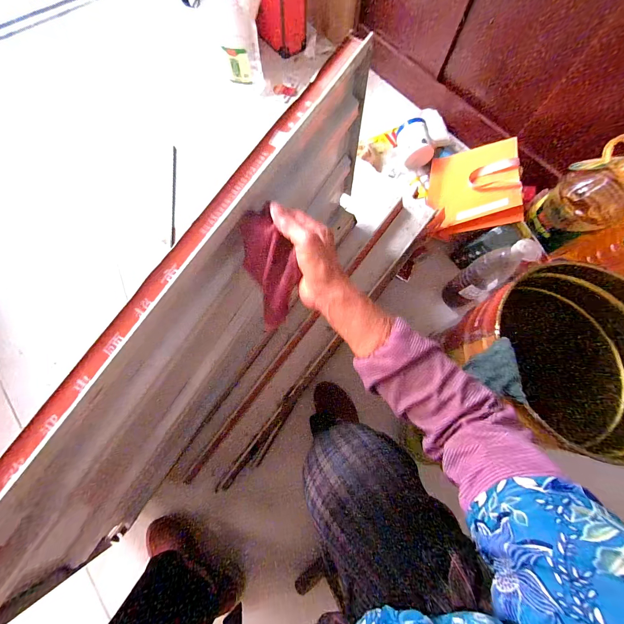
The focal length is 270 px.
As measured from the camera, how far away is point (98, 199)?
1207 millimetres

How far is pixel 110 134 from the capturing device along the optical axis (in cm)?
118.2

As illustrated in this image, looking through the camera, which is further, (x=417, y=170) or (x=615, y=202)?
(x=417, y=170)

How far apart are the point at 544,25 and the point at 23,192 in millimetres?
1805

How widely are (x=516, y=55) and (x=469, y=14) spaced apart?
0.187 m

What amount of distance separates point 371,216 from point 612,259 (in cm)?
58.1

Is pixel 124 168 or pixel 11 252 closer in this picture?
pixel 11 252

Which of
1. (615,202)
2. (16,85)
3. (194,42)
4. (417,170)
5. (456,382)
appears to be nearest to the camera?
(456,382)

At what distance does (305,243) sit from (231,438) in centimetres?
52.8

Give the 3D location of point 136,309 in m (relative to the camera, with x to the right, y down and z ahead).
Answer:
(-0.188, -0.003, 0.295)

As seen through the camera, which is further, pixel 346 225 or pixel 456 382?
pixel 346 225

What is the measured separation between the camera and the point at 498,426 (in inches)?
9.68

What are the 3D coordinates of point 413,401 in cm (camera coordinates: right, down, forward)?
(10.6, 9.4, 28.8)

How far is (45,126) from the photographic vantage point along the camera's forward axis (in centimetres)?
114.6

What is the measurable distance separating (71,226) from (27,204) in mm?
146

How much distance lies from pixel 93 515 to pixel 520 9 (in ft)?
4.782

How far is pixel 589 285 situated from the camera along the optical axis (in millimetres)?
521

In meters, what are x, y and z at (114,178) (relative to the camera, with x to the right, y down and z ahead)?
(-0.882, -0.597, 1.225)

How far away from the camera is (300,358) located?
660 mm

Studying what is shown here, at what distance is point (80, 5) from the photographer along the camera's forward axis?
1.156 m

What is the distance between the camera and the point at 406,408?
11.57 inches

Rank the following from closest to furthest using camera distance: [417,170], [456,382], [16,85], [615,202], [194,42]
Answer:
1. [456,382]
2. [615,202]
3. [417,170]
4. [194,42]
5. [16,85]

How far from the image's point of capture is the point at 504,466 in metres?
0.222
